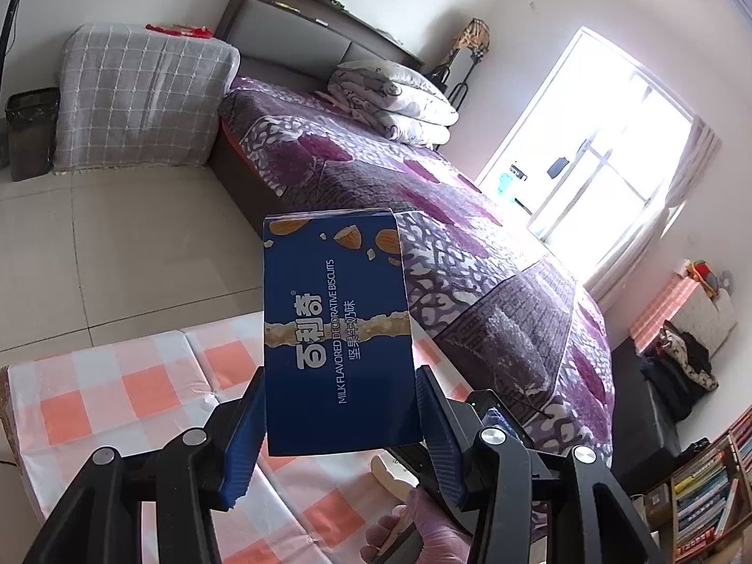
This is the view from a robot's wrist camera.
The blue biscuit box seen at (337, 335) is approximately 5cm in width.
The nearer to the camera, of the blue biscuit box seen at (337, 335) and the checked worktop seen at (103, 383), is the blue biscuit box.
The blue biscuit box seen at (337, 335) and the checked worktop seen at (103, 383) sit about 32cm from each other.
